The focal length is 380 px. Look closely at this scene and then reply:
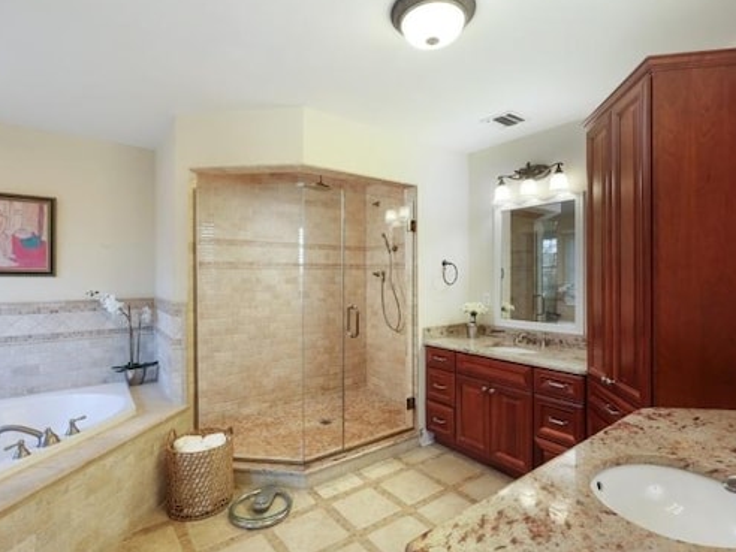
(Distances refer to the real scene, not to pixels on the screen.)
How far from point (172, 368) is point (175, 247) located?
2.83 ft

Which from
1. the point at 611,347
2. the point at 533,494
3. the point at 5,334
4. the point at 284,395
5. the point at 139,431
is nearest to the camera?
the point at 533,494

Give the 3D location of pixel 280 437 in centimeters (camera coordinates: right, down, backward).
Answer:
(-69, 128, -300)

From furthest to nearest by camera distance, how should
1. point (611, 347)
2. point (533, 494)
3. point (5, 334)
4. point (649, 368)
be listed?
point (5, 334), point (611, 347), point (649, 368), point (533, 494)

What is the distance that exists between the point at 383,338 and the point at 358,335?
36 cm

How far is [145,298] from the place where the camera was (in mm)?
3304

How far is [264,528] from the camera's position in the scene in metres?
2.12

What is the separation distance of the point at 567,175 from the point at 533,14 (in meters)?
1.47

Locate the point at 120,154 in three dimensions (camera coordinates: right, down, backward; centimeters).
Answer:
(-209, -102, -319)

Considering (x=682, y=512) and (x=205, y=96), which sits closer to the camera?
(x=682, y=512)

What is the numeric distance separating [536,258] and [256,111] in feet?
7.85

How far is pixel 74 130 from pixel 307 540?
3316 mm

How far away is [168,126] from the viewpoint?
2.81 meters

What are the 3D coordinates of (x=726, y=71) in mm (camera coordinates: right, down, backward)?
(1379, -789, -1442)

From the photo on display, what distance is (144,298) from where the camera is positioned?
130 inches

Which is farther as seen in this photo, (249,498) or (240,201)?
(240,201)

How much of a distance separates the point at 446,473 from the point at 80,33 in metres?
3.31

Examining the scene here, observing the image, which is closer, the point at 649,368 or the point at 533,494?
the point at 533,494

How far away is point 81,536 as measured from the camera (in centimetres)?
180

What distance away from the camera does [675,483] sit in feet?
3.44

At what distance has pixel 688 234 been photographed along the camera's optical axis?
1474mm

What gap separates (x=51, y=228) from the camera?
9.56 ft

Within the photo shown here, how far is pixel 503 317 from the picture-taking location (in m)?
3.27
